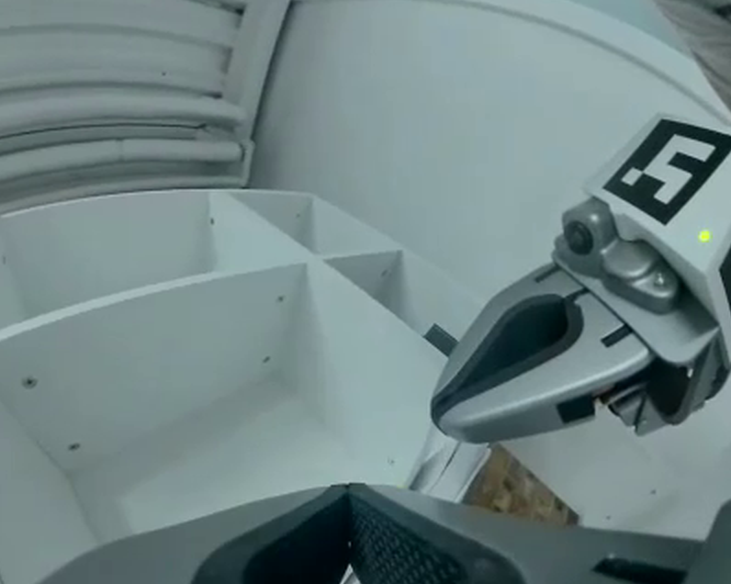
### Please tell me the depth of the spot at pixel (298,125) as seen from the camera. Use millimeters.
1163 mm

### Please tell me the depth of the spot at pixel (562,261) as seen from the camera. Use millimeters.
147 mm

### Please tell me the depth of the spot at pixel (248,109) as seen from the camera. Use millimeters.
1183 mm

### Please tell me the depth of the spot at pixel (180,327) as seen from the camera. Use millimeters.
274 mm

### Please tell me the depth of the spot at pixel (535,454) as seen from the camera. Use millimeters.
514 mm

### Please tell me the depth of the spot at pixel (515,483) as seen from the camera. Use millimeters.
539 mm

